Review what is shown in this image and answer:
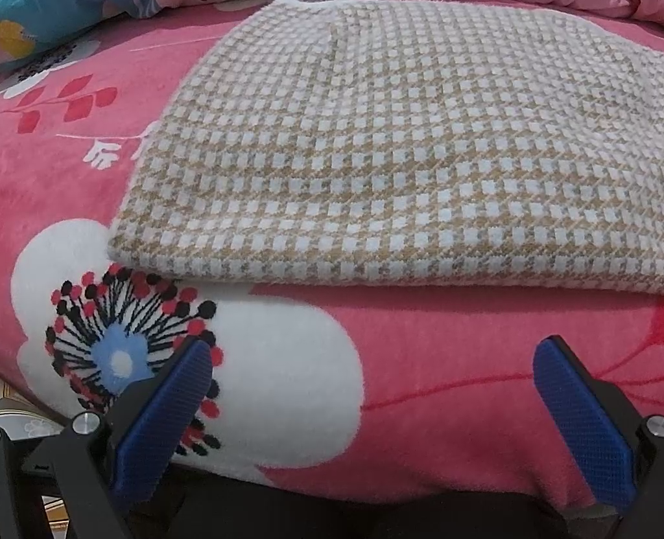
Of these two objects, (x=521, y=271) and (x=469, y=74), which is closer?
(x=521, y=271)

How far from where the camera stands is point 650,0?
1.136 feet

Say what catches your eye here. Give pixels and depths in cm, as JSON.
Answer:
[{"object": "checked garment", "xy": [433, 146], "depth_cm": 20.8}]

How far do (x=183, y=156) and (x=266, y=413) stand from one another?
0.158 metres

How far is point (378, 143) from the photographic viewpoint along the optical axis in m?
0.217

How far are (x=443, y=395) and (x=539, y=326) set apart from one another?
0.062 m

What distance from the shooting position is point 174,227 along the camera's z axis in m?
0.215

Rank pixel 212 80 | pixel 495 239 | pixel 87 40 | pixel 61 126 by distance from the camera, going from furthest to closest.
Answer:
1. pixel 87 40
2. pixel 61 126
3. pixel 212 80
4. pixel 495 239

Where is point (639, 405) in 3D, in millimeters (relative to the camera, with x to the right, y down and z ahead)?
(161, 79, 158)

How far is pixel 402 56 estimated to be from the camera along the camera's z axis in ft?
0.840

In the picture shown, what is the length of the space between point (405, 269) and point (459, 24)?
0.706 ft

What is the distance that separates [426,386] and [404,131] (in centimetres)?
14.1

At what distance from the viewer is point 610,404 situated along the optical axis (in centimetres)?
6.9

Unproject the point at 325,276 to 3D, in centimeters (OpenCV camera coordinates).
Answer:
(-0.3, 0.3, 19.7)

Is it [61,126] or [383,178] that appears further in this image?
[61,126]

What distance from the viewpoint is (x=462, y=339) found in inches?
7.46

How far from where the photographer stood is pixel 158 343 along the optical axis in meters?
0.206

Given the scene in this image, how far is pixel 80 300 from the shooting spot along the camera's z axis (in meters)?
0.217
